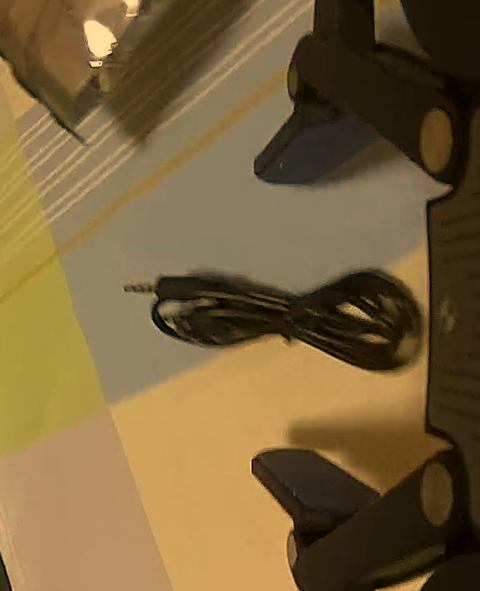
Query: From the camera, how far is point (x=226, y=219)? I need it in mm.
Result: 199
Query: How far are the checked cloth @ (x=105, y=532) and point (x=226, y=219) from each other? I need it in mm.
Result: 133
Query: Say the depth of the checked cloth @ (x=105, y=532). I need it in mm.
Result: 227
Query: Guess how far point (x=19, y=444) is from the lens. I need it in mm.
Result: 260
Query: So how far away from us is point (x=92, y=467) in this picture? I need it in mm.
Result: 232
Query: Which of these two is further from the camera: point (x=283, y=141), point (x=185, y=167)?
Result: point (x=185, y=167)
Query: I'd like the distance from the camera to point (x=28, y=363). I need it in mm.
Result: 257
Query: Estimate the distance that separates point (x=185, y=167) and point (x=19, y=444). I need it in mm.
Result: 150
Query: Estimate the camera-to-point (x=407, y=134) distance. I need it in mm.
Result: 72
